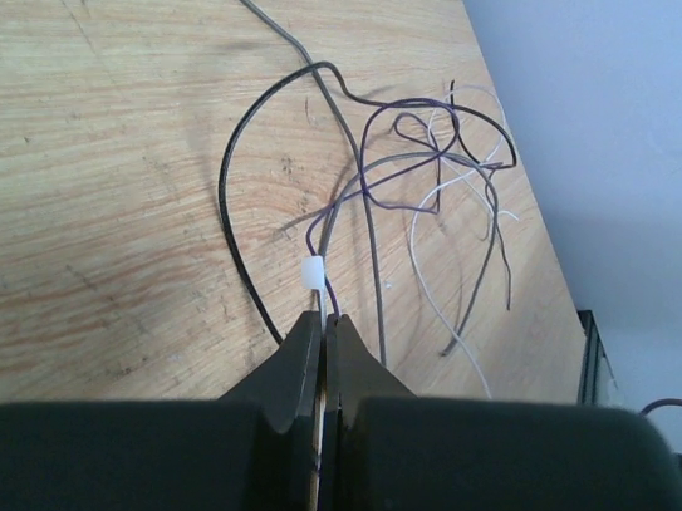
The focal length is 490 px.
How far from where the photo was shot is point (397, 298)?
0.284m

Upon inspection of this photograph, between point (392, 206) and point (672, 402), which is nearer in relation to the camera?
point (392, 206)

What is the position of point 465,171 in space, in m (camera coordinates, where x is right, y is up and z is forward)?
(0.108, 0.073, 0.434)

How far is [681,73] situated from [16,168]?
655 millimetres

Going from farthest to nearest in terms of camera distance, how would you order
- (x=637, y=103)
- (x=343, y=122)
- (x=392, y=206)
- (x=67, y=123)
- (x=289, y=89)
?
(x=637, y=103) > (x=392, y=206) > (x=343, y=122) > (x=289, y=89) > (x=67, y=123)

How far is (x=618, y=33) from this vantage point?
1.870 feet

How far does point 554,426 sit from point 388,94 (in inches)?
13.24

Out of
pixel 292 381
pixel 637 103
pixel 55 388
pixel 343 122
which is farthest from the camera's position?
pixel 637 103

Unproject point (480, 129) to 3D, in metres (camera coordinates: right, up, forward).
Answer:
(0.140, 0.126, 0.504)

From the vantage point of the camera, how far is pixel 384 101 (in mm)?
339

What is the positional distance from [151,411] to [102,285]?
12.5 centimetres

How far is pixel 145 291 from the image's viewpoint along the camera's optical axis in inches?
6.10

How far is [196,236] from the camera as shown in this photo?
178 mm

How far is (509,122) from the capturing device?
65.4 cm

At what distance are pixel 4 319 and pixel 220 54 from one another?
14.3cm

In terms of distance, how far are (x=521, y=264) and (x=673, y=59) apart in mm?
296

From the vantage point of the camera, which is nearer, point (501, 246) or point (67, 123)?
point (67, 123)

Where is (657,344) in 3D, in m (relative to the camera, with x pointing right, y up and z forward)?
(0.431, -0.122, 0.677)

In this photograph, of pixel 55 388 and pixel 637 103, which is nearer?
pixel 55 388

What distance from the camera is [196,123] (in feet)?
0.629

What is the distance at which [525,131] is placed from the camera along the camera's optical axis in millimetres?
650

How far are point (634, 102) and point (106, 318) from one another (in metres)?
0.637

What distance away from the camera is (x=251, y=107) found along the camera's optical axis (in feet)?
0.723
